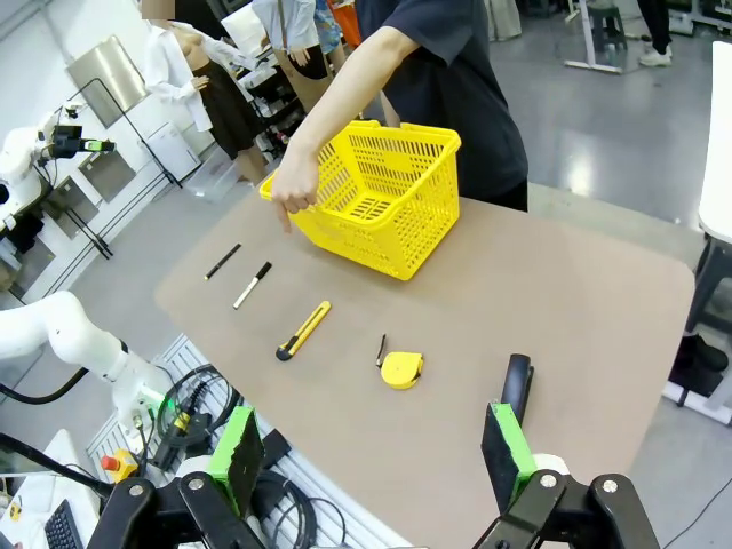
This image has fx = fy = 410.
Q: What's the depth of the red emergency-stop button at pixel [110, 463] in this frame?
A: ~816 mm.
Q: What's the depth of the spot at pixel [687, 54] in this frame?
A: ~2419 mm.
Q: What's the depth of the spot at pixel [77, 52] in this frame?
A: ~2963 mm.
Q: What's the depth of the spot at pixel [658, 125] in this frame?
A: ~2047 mm.
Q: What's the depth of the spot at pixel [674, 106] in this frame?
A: ~2095 mm.
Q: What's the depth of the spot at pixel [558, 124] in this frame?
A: ~2377 mm.
